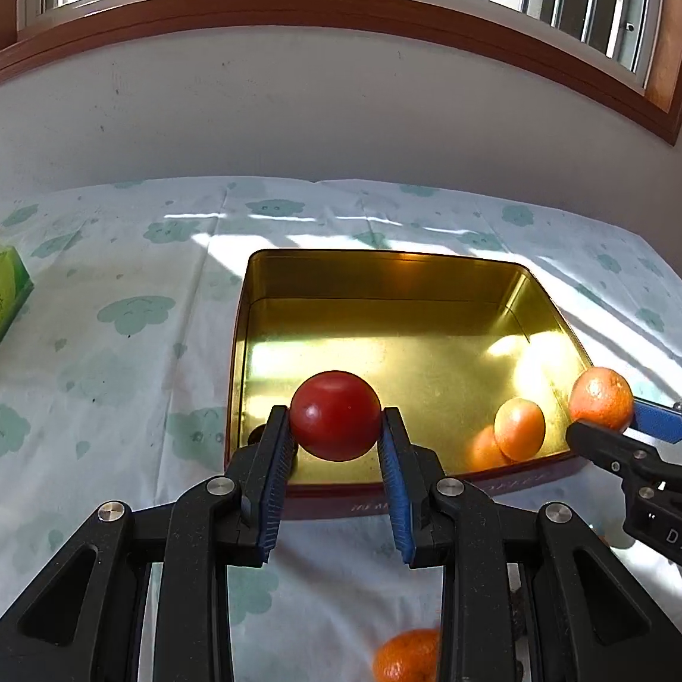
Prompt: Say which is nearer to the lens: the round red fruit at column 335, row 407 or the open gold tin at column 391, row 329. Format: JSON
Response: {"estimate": "round red fruit"}

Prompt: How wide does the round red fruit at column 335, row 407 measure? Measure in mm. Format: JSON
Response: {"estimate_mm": 28}

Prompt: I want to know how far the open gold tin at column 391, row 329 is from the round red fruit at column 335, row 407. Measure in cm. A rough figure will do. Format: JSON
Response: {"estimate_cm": 19}

